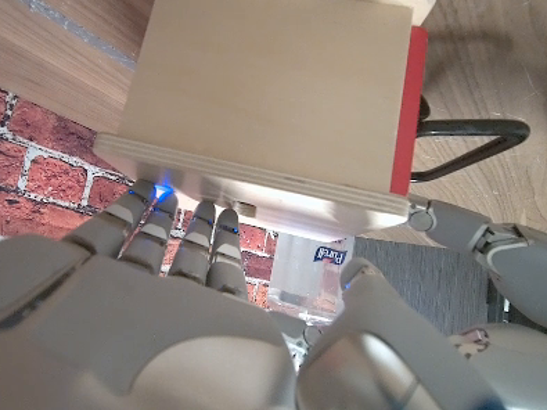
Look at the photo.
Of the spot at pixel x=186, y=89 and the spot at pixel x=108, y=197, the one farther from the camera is the spot at pixel x=108, y=197.
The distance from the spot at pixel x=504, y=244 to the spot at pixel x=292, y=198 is 11.2 centimetres.
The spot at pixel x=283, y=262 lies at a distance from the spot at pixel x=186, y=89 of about 26.3 centimetres.
